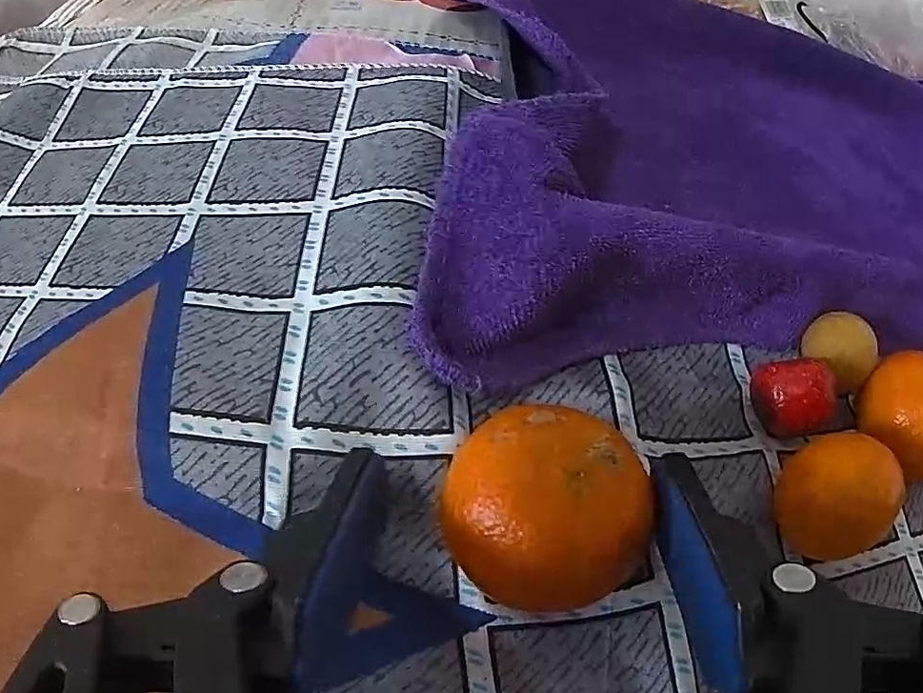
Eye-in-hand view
**Question:** If the column index for the large orange located at (547, 502) were accidentally copied from the yellow-green fruit located at (838, 338), would it be too small or too large, with columns numbered left to right?
Options: too large | too small
**Answer:** too large

**Question:** Suppose a cable pulls the large orange located at (547, 502) and the yellow-green fruit located at (838, 338) toward the lens at the same speed. Does the yellow-green fruit located at (838, 338) arrive first?
Options: no | yes
**Answer:** no

**Question:** Approaching the large orange located at (547, 502) to sweep it over to the red fruit located at (791, 395): come at it from the right or left, in camera terms?
Options: left | right
**Answer:** left

**Question:** In a coordinate system for this image where y increases upward, would the large orange located at (547, 502) get a higher y value than the yellow-green fruit located at (838, 338)?
Options: no | yes
**Answer:** no

